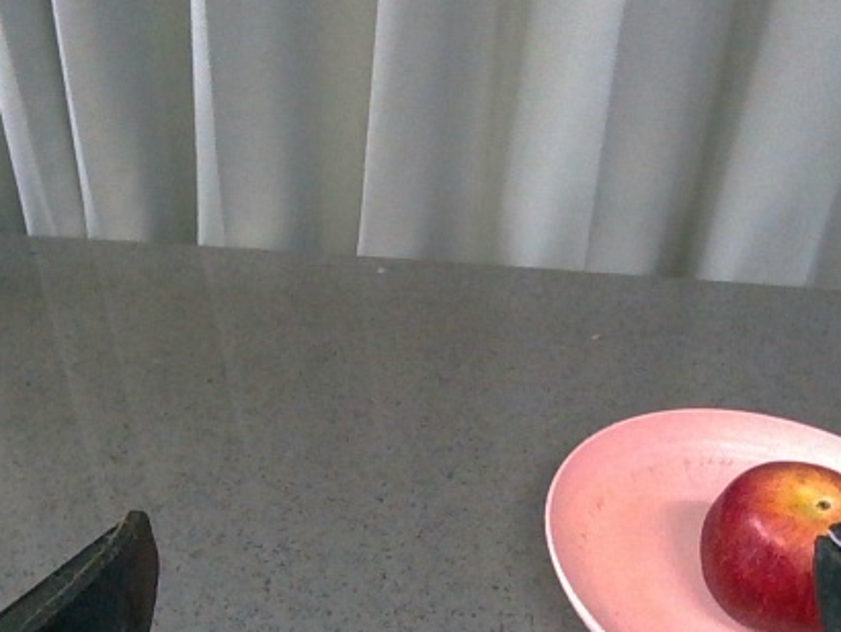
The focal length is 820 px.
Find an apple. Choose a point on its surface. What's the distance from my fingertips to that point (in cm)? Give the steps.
Where the fingertips would meet: pixel (474, 547), depth: about 10.2 cm
Apple: pixel (766, 518), depth: about 36.1 cm
Forward = object depth - fingertip depth = 36.1 - 10.2 = 25.9 cm
Right of the fingertips: about 15.2 cm
Down from the fingertips: about 4.2 cm
Distance = sqrt(forward^2 + right^2 + down^2) = sqrt(25.9^2 + 15.2^2 + 4.2^2) = 30.3 cm
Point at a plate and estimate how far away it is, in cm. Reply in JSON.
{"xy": [634, 491], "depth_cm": 46.5}
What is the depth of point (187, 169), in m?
0.750
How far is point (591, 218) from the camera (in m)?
0.701
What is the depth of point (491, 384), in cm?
57.1
